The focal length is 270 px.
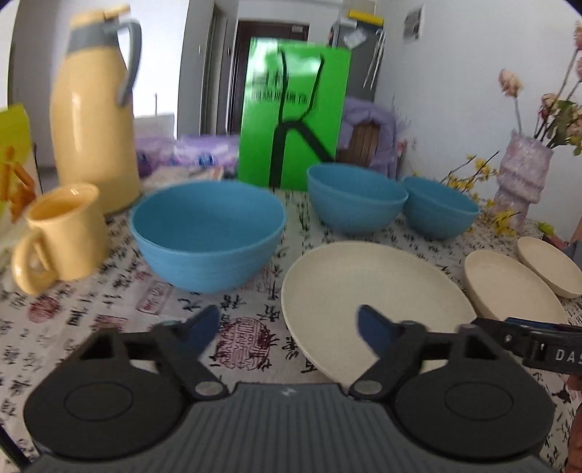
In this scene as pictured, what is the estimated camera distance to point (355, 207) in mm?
326

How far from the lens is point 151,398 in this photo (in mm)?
50

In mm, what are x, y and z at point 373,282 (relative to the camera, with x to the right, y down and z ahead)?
(96, 46, 300)

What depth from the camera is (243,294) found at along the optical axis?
0.263 meters

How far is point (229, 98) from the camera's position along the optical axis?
4.103 m

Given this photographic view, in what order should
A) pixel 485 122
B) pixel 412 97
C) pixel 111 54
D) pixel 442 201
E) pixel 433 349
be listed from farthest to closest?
pixel 412 97
pixel 485 122
pixel 442 201
pixel 111 54
pixel 433 349

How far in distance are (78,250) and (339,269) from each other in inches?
11.29

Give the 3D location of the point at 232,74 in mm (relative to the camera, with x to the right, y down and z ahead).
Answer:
(-974, -2870, 3928)

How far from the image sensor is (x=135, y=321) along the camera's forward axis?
0.684 feet

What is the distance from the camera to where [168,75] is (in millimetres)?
2058

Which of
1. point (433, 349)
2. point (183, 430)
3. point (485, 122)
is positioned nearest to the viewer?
point (183, 430)

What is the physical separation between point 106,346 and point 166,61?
282.6 cm

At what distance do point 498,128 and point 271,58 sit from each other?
1.146 meters

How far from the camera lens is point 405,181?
1.440 ft

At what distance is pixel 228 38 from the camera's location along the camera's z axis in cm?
334.6

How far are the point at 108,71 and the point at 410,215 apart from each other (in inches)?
19.68

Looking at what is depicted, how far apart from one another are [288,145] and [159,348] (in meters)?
0.433

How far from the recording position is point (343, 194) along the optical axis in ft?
1.055

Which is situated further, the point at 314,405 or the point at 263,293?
the point at 263,293

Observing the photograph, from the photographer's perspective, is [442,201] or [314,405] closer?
[314,405]

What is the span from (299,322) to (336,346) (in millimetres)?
39

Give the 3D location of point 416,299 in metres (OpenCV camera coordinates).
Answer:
(0.141, 0.063, 0.275)
